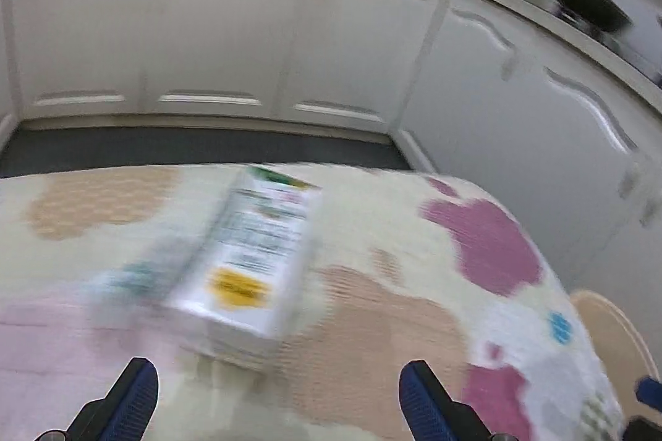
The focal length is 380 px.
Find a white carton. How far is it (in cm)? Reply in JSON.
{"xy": [250, 267], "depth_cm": 18.7}
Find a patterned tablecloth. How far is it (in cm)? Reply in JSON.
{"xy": [345, 362], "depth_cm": 20.9}
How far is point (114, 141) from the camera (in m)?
1.120
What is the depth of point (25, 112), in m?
1.020
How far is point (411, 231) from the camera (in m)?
0.296
